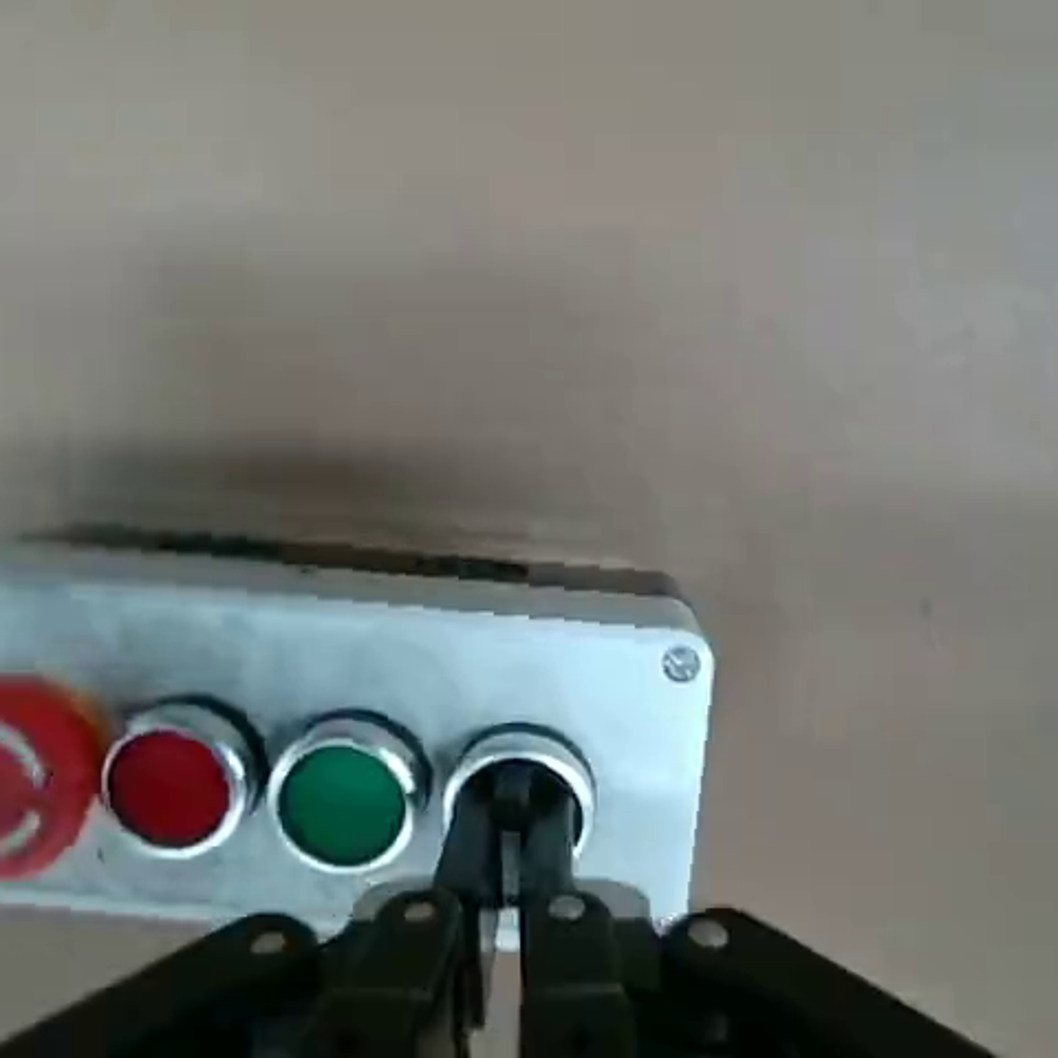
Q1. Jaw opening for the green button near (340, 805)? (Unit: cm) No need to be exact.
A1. about 2 cm

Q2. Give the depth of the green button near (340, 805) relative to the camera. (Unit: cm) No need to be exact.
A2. about 16 cm

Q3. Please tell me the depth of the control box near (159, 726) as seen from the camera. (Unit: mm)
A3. about 156 mm

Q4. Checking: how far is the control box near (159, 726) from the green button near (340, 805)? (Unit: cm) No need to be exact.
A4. about 4 cm

